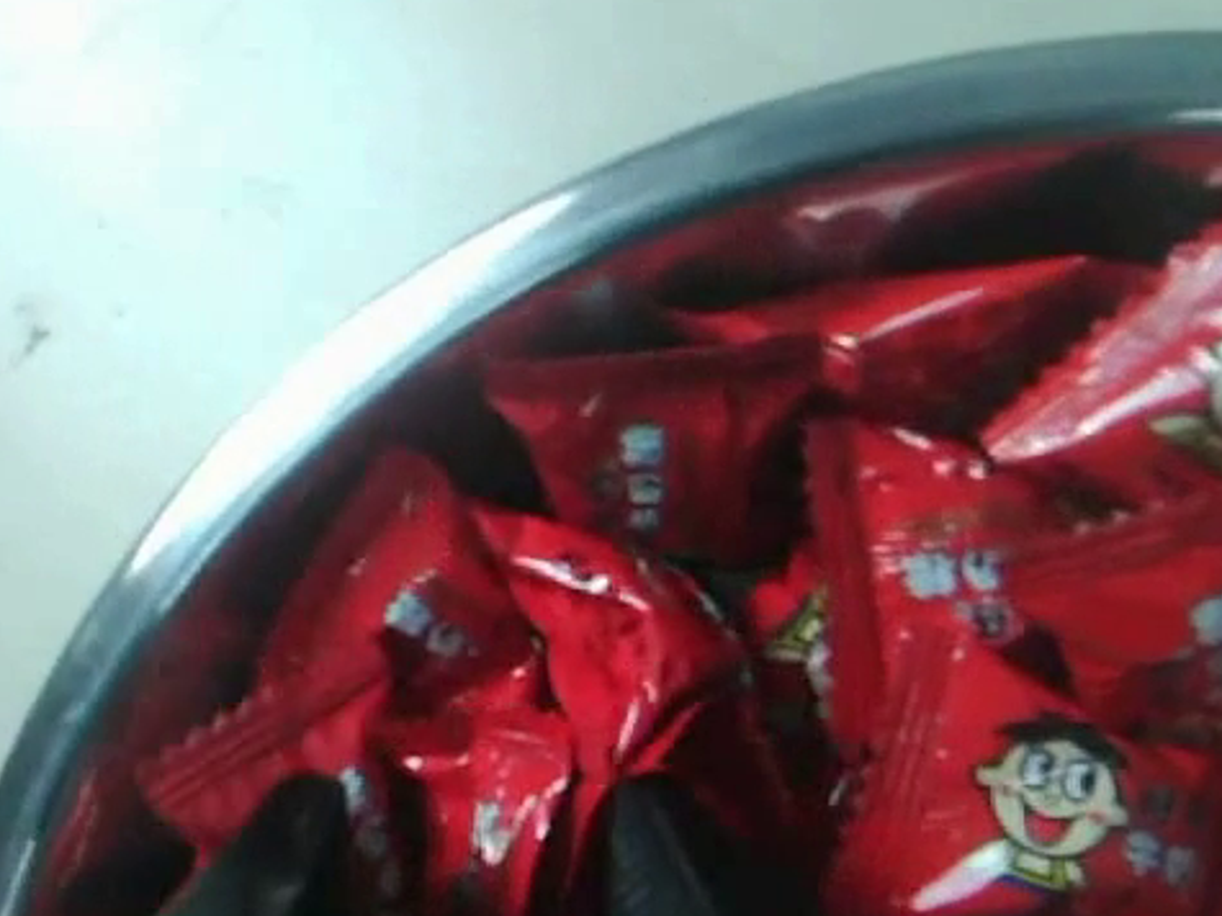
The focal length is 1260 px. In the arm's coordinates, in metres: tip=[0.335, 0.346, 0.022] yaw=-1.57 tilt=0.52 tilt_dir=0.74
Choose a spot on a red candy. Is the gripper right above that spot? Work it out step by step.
Red candy: at (1166, 400)
Going straight down, the gripper lands at: (508, 843)
Offset right in the image ≈ 0.059 m
Offset up in the image ≈ 0.044 m
Image right, in the arm's axes = (cos(yaw), sin(yaw)) = (cos(-1.57), sin(-1.57)) = (0.001, -1.000)
Image up, in the arm's axes = (-sin(yaw), cos(yaw)) = (1.000, 0.001)
Move = offset right × image right + offset up × image up = 0.059 × (0.001, -1.000) + 0.044 × (1.000, 0.001) = (0.044, -0.059) m
Goal = tip + move = (0.335, 0.346) + (0.044, -0.059) = (0.379, 0.287) m
Length of the move = √(0.044² + (-0.059)²) = 0.074 m
Lined up (within 0.02 m)? 0.074 ≥ 0.02, so no
